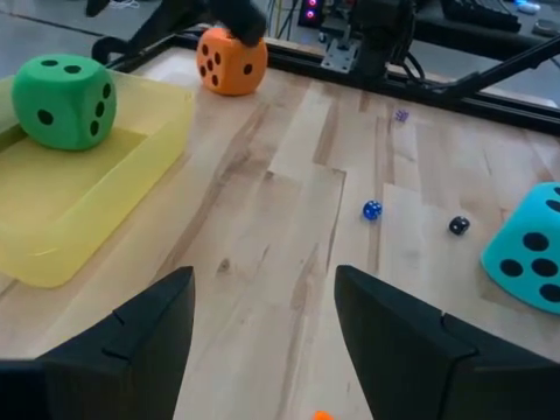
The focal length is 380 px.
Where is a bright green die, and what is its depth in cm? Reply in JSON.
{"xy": [63, 85], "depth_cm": 36.5}
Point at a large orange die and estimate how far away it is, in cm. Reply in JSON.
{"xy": [232, 63], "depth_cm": 53.7}
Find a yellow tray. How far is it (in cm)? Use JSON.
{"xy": [16, 204], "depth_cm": 34.5}
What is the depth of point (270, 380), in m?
0.247
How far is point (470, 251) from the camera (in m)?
0.365
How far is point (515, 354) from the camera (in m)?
0.060
